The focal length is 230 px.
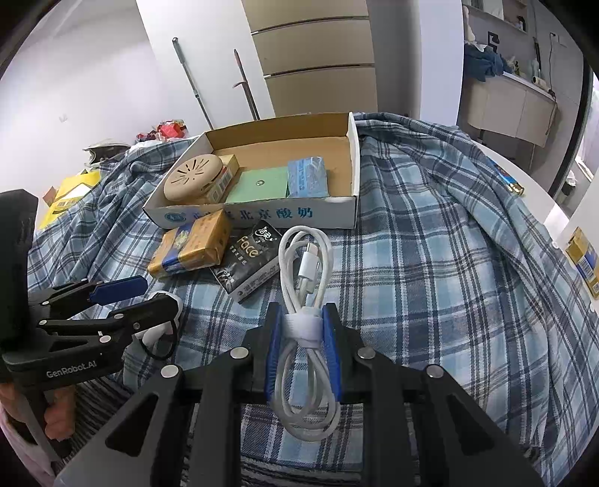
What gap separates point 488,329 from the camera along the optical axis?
119mm

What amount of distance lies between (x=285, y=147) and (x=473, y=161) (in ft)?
0.815

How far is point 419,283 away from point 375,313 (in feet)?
0.143

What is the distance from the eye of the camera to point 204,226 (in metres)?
0.190

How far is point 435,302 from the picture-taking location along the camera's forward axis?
0.488 ft

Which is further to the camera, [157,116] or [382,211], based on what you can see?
[157,116]

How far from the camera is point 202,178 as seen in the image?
0.229 m

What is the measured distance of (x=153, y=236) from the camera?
0.252 meters

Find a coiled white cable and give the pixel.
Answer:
[307, 262]

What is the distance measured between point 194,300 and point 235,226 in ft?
0.273

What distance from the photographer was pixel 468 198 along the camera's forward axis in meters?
0.170

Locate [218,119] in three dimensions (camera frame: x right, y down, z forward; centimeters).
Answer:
(-63.2, -102.6, 151.8)

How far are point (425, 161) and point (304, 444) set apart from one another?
30.6 centimetres

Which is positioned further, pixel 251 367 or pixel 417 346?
pixel 417 346

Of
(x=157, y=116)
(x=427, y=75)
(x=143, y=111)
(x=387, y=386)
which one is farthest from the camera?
(x=157, y=116)

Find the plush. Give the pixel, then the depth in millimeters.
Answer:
(154,333), 151 millimeters

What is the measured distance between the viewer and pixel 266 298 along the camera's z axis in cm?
17.9

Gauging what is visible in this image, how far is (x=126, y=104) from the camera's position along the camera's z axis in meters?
1.824

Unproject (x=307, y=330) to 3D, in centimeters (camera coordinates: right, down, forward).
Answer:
(0.4, 3.7, 10.3)
